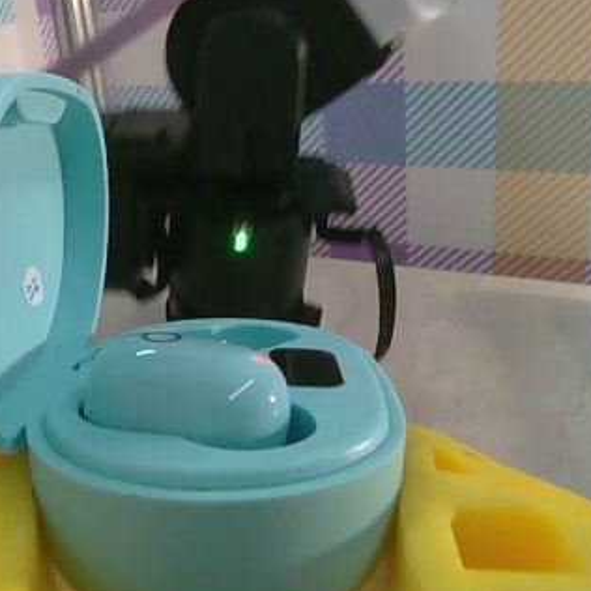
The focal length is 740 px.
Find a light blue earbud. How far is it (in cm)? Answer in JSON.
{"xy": [186, 395], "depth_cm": 6.7}
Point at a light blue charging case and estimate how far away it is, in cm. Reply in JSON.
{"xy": [217, 517], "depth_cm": 5.8}
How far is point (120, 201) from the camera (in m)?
0.269
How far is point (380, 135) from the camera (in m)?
0.766
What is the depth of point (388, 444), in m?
0.068
